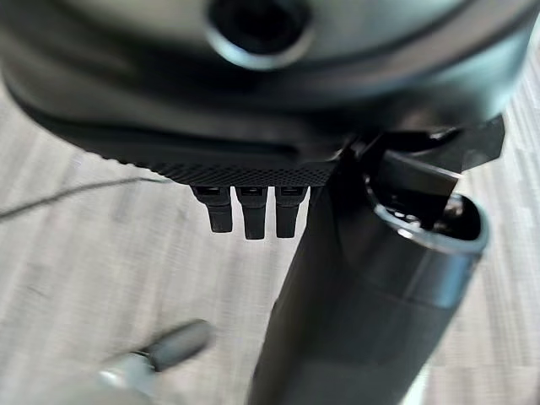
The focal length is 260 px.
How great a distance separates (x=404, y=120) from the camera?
0.181ft

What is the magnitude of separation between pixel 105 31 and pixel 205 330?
2.027ft

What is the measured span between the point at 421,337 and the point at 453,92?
0.203 ft

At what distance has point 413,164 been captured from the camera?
6.4 cm

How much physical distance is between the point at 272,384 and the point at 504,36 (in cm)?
12.4

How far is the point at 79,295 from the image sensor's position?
549 millimetres

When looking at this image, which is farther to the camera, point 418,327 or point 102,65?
point 418,327

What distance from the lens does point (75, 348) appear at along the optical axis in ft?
1.71

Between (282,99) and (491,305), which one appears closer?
(282,99)

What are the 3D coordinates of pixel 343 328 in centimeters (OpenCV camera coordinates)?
(1.8, 3.4, 7.6)

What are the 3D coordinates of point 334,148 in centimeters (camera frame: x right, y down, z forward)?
(1.3, -1.6, 6.2)

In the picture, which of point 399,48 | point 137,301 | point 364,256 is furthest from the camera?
point 137,301

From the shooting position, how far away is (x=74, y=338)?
0.53 metres

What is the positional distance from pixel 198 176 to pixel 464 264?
0.253 ft

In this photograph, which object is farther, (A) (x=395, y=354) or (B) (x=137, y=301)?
(B) (x=137, y=301)

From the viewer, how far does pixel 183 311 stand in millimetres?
573

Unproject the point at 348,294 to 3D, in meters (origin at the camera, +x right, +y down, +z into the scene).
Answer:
(0.019, 0.023, 0.072)

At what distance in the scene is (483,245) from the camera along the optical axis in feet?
0.21

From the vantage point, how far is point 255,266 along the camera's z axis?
0.62 m

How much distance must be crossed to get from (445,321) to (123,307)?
64.7 cm

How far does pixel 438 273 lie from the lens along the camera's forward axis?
6.1 centimetres

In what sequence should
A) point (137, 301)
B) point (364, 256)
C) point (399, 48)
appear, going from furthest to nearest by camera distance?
1. point (137, 301)
2. point (364, 256)
3. point (399, 48)

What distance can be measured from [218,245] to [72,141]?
57.8cm
